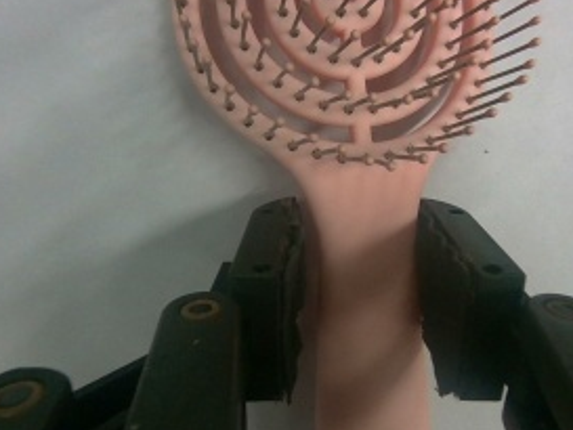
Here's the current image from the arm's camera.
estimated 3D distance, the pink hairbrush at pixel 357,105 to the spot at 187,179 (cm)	4.3
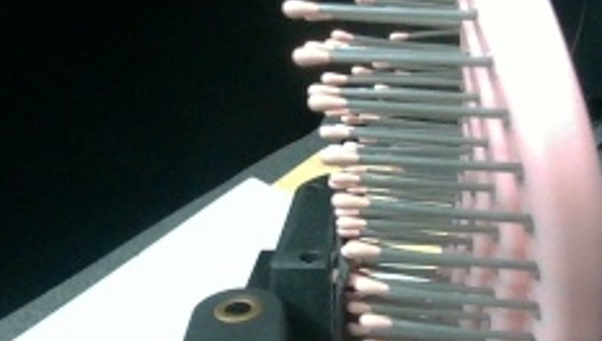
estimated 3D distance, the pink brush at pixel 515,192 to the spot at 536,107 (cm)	1.1
